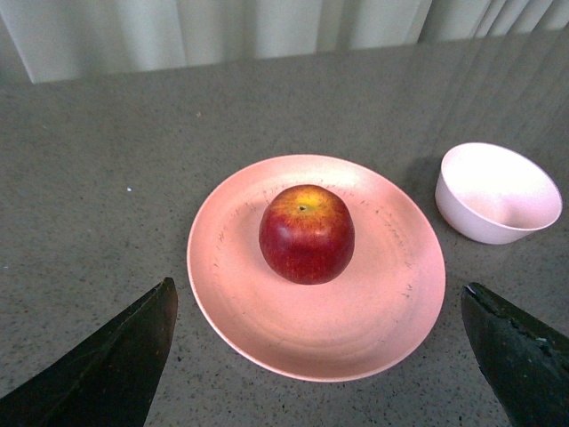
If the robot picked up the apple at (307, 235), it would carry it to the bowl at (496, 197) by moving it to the right in the frame.
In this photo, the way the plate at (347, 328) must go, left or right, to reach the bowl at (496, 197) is right.
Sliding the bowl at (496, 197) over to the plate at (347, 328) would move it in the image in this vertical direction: down.
